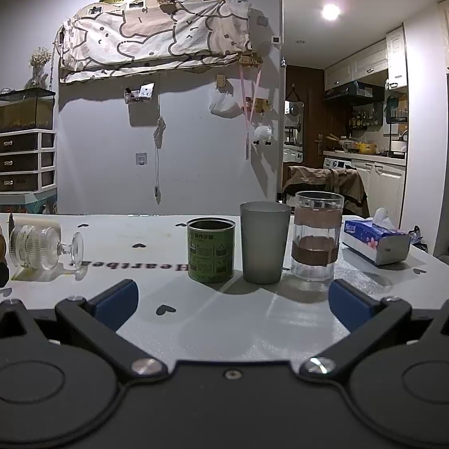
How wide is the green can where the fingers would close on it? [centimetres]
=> 6.7 centimeters
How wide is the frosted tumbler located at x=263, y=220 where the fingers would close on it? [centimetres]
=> 6.4 centimeters
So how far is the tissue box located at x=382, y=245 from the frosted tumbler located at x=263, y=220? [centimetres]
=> 23.2 centimeters
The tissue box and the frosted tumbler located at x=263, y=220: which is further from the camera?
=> The tissue box
